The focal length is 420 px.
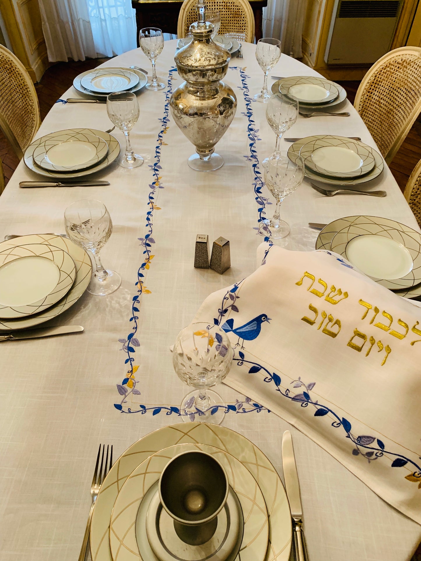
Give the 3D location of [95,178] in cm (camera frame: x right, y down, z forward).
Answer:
(-32, -28, 117)

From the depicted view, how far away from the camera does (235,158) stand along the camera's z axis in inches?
50.1

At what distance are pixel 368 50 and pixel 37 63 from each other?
8.54 ft

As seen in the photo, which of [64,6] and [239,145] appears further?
[64,6]

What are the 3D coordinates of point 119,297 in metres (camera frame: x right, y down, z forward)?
(-0.19, 0.04, 0.87)

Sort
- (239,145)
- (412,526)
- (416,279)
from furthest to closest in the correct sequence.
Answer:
(239,145) → (416,279) → (412,526)

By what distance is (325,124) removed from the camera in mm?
1398

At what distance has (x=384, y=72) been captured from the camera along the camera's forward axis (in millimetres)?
1616

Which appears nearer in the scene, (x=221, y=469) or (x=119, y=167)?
(x=221, y=469)

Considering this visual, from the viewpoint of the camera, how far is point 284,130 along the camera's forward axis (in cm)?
124

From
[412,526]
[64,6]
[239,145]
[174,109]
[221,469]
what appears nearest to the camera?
[221,469]

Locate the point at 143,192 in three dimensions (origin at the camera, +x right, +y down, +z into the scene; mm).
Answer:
(-180, -236, 1134)

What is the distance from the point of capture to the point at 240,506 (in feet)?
1.71

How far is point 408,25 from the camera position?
320cm

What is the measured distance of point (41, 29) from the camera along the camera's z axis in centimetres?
348

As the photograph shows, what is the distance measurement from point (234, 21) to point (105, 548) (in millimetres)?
2300

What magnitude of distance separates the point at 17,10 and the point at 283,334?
342cm

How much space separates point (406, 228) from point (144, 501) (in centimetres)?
79

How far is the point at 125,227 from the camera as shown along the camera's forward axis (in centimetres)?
103

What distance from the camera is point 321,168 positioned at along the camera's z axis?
1159 millimetres

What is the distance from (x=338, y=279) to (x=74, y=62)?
3.70 metres

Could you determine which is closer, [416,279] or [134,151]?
[416,279]

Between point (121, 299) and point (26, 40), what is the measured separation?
3.16 meters
